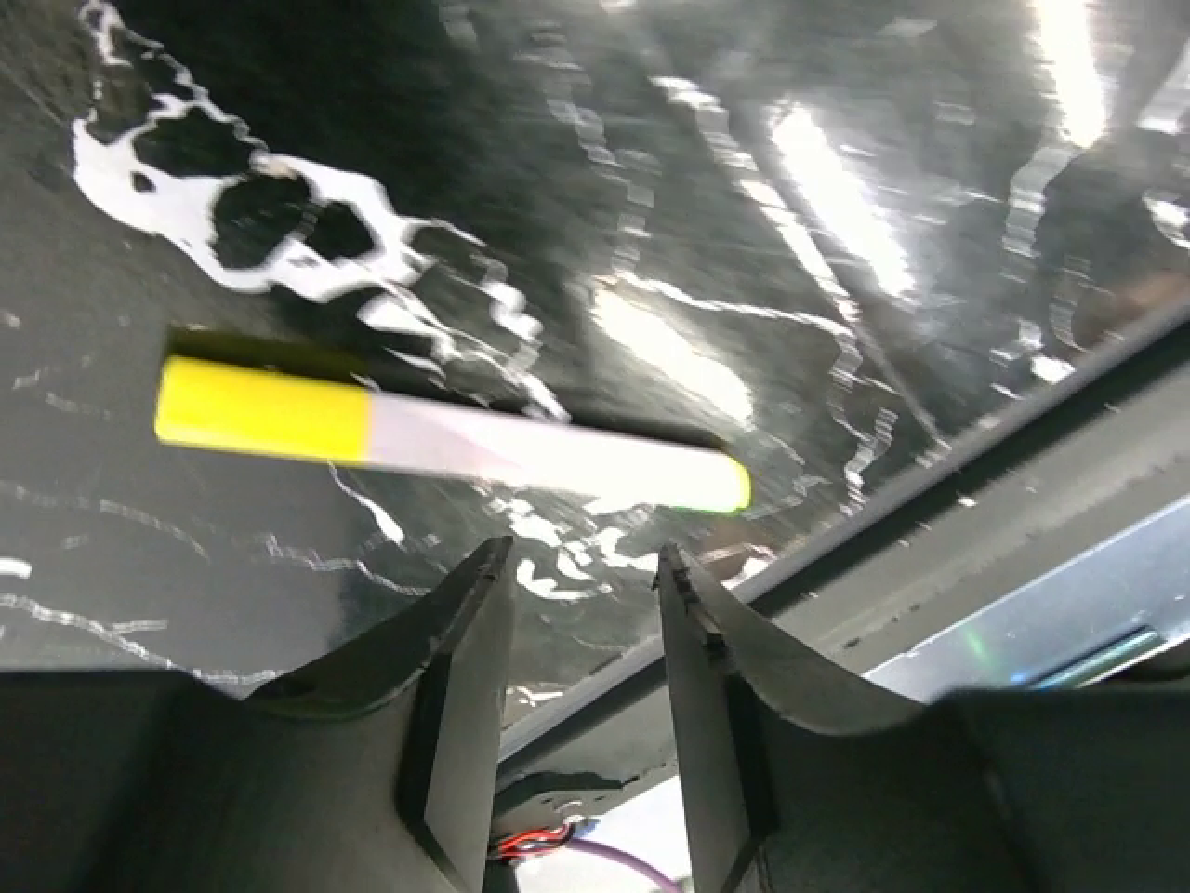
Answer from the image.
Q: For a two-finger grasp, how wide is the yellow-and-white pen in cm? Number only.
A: 1.3
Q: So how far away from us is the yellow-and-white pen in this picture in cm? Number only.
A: 10.9
